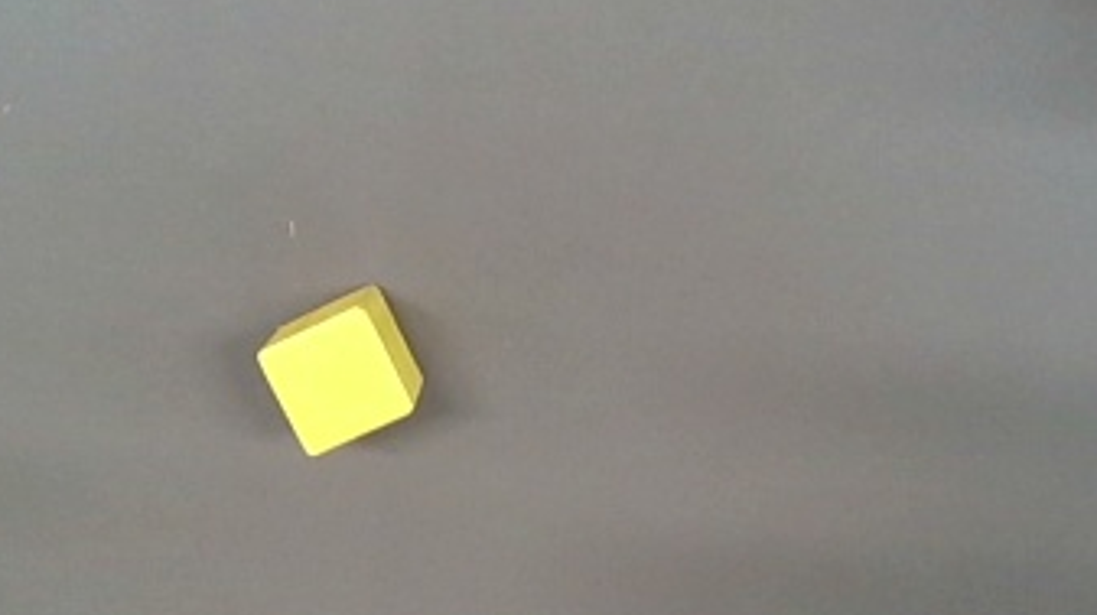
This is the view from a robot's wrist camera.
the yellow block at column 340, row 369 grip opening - 5.6 cm
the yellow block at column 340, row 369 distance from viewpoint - 51.0 cm
